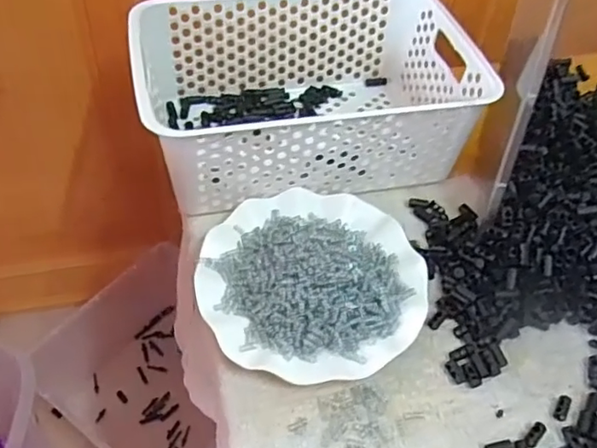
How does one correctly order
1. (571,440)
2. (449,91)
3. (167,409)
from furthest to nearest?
(167,409), (449,91), (571,440)

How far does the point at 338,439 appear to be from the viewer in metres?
0.413

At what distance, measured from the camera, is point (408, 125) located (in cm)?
50.7

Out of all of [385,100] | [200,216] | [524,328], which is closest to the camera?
[524,328]

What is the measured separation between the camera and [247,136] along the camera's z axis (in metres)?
0.477

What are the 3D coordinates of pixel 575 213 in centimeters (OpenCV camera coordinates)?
(23.1, -0.9, 49.6)

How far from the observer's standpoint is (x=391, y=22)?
63.9 cm

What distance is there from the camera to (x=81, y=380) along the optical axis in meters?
0.919

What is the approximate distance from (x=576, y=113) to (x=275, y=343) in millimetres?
360

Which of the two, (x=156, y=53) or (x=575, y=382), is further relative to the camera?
(x=156, y=53)

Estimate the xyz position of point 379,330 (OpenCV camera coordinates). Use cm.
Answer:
(6.2, 8.2, 45.2)

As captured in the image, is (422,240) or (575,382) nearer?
(575,382)

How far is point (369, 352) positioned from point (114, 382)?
0.630 m

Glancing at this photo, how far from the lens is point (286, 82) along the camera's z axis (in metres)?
0.657

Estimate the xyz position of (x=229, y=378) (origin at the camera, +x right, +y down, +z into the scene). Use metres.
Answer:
(-0.051, 0.115, 0.435)

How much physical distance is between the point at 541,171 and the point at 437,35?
0.182 meters

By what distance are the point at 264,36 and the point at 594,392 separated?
448mm

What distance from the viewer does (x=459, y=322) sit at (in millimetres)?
477

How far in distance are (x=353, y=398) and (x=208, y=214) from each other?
0.206 meters

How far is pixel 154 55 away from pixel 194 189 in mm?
178

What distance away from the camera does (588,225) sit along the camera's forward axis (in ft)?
1.619

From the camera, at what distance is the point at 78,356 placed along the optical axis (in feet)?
3.004

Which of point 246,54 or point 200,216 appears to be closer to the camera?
point 200,216
